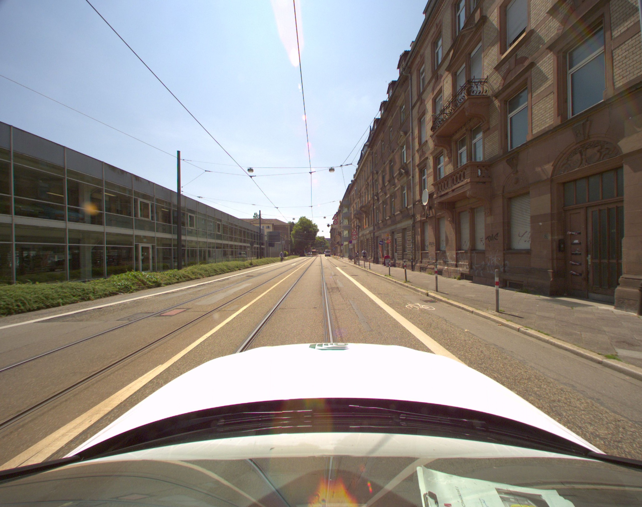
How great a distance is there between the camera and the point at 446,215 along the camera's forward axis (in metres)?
13.0

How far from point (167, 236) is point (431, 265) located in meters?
20.8

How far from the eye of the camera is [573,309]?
5563 mm

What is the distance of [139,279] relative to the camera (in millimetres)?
11361

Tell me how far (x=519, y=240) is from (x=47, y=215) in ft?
71.9

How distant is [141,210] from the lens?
61.6ft

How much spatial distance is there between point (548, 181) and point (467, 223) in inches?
180

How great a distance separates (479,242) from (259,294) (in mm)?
9736

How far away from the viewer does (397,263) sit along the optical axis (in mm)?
21352

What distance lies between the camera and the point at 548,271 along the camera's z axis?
7.21m

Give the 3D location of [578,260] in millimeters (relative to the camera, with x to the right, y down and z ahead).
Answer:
(7130, 243, 6763)

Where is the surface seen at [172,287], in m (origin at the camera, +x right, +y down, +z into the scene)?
(-6.93, 1.59, 10.84)

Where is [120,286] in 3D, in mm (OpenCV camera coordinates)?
(-8639, 1410, 10133)

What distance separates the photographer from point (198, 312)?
6124 mm

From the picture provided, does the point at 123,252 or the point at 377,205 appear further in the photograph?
the point at 123,252

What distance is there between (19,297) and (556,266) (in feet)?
51.9

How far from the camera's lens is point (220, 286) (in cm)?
1111

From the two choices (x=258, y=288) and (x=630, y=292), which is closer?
(x=630, y=292)

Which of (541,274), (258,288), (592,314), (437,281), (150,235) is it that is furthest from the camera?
(150,235)

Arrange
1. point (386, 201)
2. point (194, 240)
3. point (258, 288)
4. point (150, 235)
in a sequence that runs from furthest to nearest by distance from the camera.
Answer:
point (194, 240)
point (386, 201)
point (150, 235)
point (258, 288)

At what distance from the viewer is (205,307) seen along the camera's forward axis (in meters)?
6.69

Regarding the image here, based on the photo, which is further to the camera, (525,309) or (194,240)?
(194,240)

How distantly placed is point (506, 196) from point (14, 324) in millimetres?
14602
